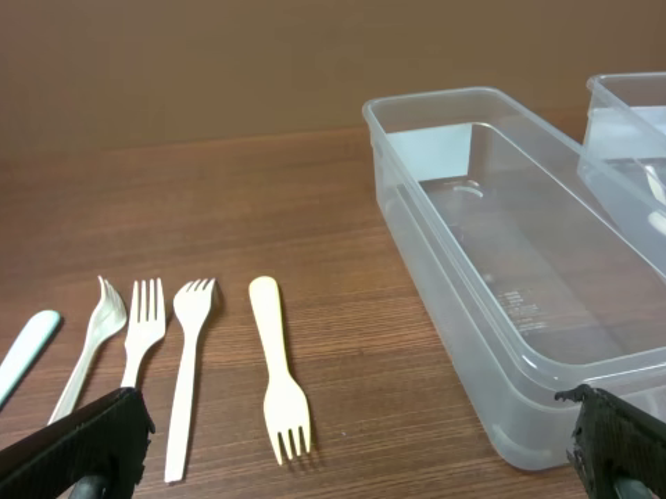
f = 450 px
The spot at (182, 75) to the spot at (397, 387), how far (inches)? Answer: ~17.9 in.
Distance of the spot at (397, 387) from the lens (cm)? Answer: ~28.0 cm.
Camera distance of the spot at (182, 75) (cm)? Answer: ~54.9 cm.
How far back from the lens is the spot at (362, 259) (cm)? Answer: ~38.1 cm.
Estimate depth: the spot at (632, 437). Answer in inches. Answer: ~2.8 in.
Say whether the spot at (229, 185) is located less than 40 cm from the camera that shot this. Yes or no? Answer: No.
